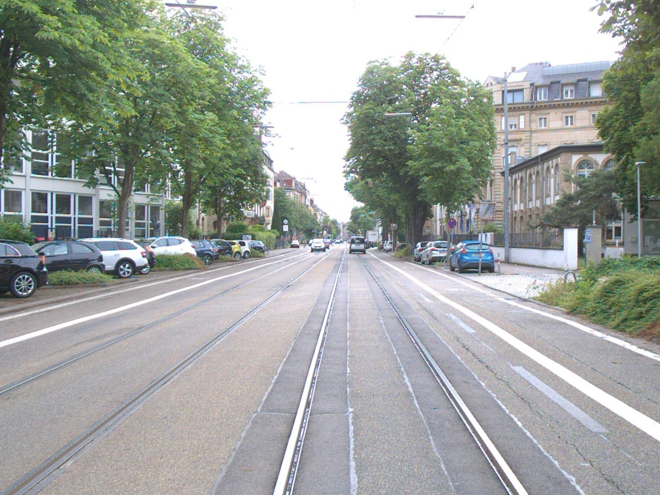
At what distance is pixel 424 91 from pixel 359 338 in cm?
5100

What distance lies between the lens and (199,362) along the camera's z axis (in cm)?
884

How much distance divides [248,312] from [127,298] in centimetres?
527

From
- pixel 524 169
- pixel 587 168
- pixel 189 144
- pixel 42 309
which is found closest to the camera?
pixel 42 309

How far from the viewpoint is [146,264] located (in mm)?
29006

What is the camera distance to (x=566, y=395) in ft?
22.8

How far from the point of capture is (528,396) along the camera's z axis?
6.91m

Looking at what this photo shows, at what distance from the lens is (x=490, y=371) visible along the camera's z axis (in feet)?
27.1

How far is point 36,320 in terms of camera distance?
14121mm

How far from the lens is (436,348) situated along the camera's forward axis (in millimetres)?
9965

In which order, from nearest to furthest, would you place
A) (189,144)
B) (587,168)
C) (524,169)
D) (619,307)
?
(619,307)
(189,144)
(587,168)
(524,169)

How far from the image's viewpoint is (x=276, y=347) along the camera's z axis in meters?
10.1

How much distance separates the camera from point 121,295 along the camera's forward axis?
19.5 meters

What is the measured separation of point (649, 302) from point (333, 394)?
25.9 feet

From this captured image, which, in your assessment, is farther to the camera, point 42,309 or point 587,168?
point 587,168

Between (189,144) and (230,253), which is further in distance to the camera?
(230,253)

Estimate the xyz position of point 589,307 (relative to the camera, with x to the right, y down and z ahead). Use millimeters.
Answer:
(5584, 1228, 15064)

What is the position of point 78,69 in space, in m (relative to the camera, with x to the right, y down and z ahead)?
(-7.67, -5.19, 22.29)

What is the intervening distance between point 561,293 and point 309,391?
507 inches

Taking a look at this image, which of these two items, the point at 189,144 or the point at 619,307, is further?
the point at 189,144

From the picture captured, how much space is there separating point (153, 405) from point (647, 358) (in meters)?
6.43

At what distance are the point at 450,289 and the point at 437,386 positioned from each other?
1544cm

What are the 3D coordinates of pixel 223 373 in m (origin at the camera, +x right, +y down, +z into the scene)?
(-1.20, 1.35, 8.16)
